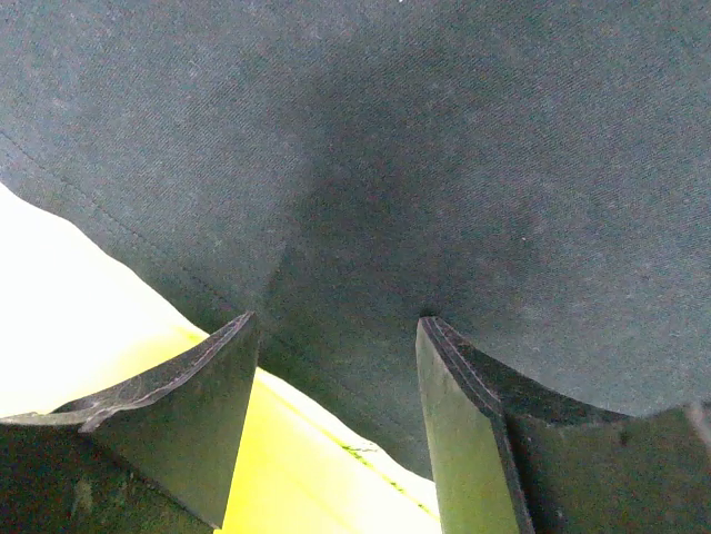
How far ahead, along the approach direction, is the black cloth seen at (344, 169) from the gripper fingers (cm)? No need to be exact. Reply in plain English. The forward distance from the fingertips along the gripper's axis to the black cloth seen at (344, 169) is 2 cm.
